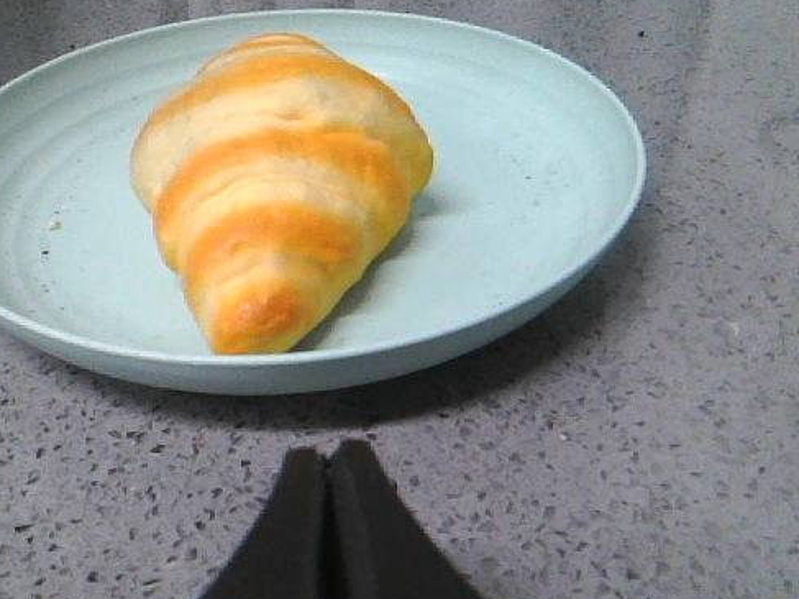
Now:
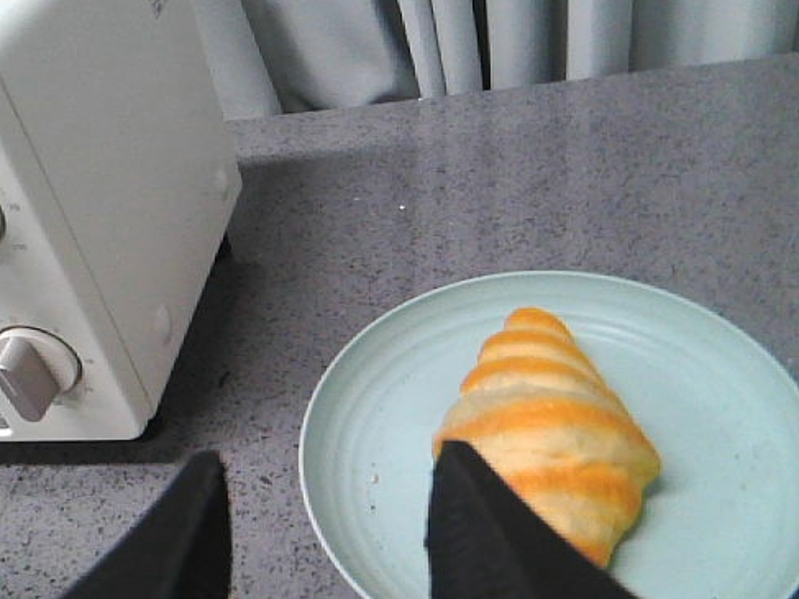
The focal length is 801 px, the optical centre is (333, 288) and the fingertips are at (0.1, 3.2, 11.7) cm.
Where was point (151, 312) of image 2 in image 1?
out of view
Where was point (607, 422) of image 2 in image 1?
[361, 78]
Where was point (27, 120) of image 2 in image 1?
out of view
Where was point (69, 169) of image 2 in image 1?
out of view
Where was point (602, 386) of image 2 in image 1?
[361, 69]
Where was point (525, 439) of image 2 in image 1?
[248, 98]
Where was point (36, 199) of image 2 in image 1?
out of view
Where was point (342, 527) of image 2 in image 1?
out of view
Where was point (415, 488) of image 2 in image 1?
[112, 233]
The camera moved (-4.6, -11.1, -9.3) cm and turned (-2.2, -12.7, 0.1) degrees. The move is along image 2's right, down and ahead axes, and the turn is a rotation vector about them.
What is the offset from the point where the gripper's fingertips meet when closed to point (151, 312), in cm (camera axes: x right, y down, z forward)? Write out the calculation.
Match in image 1: out of view, so can't triangulate
Estimated depth ≈ 36.4 cm
Right of the camera = (x - centre x) × depth / focal length = (151 - 333) × 36.4 / 801 = -8.3 cm
Down from the camera = (y - centre y) × depth / focal length = (312 - 288) × 36.4 / 801 = 1.1 cm
Offset = (right, down, depth) - fingertips = (-8.3, 1.1, 36.4) - (0.1, 3.2, 11.7) = (-8.4, -2.1, 24.7) cm
Is that point where the fingertips would close? no
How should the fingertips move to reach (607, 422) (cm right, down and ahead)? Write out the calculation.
Match in image 1: (361, 78)
Lens distortion: small
Without the rotation = (361, 78) rotated by (2.2, 12.7, -0.1) degrees = (544, 37)
Disparity in y = 37 - 422 = -385 px
Pixels from centre = 37 - 288 = -251 px
Depth = (focal length × move down - pixels from centre × move ahead) / disparity = (801 × (-11.1) - (-251) × (-9.3)) / (-385) = (-8891.1 - 2334.3) / (-385) = -11225.4 / (-385) = 29.2 cm
Right of the camera = (x - centre x) × depth / focal length = (607 - 333) × 29.2 / 801 = 10.0 cm
Down from the camera = (y - centre y) × depth / focal length = (422 - 288) × 29.2 / 801 = 4.9 cm
Offset = (right, down, depth) - fingertips = (10.0, 4.9, 29.2) - (0.1, 3.2, 11.7) = (9.9, 1.7, 17.5) cm
Is that point where the fingertips would close? no
